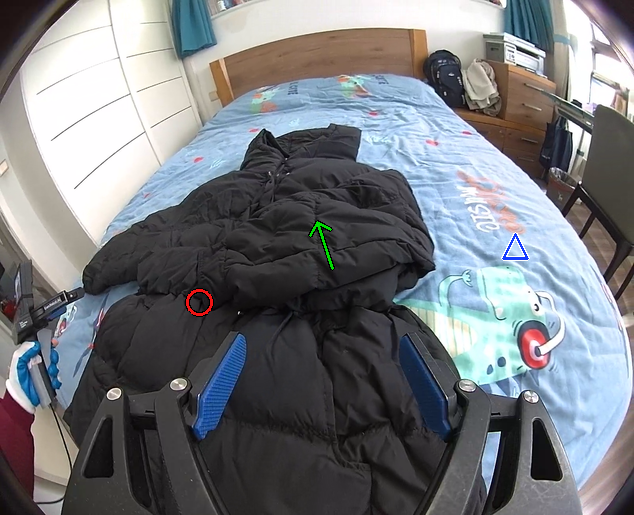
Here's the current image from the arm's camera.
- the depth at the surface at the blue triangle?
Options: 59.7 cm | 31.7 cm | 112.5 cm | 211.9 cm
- 31.7 cm
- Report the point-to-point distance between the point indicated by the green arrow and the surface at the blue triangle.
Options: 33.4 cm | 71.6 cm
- 33.4 cm
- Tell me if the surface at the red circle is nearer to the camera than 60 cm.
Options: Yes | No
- Yes
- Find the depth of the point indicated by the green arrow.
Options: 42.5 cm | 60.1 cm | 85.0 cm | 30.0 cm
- 30.0 cm
